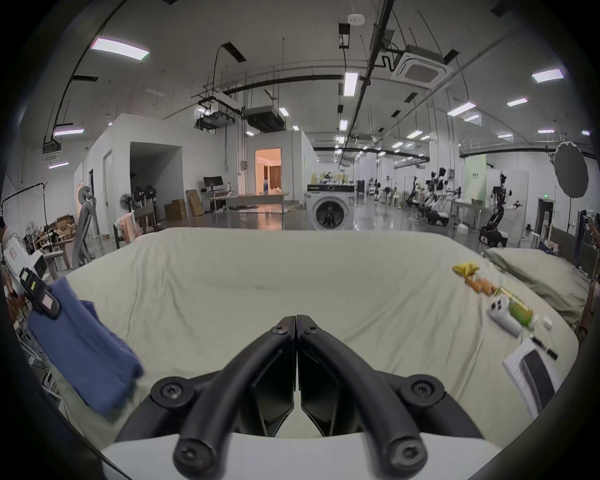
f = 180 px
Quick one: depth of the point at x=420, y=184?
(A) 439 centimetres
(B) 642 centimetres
B

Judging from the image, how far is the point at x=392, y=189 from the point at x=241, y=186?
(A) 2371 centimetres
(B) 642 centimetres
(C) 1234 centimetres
B

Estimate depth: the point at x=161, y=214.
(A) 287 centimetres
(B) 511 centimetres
B

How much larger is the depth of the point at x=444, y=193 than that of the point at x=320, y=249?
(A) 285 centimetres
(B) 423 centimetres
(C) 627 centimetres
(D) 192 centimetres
A

